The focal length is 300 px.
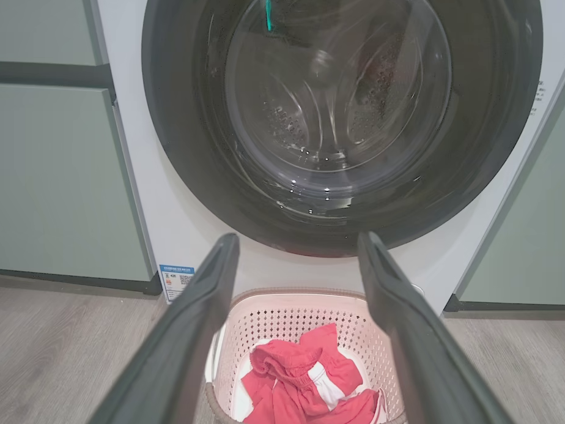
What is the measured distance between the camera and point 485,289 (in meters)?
0.61

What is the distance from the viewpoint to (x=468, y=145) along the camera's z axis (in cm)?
40.5

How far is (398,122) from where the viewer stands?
44.9 centimetres

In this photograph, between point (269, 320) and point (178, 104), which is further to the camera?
point (269, 320)

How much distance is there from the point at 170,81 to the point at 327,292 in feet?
1.40

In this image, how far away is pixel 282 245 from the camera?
1.661 ft

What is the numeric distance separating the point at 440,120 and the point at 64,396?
0.79 m

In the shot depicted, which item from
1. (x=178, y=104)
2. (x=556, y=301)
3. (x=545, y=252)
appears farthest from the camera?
(x=556, y=301)

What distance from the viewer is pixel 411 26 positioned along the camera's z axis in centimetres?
36.5

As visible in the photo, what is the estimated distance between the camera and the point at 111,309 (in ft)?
2.35

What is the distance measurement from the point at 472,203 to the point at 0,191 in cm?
83.4

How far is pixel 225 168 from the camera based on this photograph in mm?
455

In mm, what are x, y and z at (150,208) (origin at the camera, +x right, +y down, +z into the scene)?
(-228, -5, 540)

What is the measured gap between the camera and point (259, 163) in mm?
495

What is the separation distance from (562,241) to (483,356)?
0.30m

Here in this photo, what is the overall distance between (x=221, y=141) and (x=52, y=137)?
0.28 metres

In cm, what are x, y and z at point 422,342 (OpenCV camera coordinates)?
(2.9, 2.7, 5.8)

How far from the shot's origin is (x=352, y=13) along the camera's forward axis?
376mm

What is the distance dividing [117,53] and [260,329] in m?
0.51

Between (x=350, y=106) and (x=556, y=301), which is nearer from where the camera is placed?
(x=350, y=106)

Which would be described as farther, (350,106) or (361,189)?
(361,189)

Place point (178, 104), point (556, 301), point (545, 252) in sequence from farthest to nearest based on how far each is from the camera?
1. point (556, 301)
2. point (545, 252)
3. point (178, 104)

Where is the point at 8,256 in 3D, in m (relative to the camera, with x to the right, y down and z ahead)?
(-0.576, 0.094, 0.651)
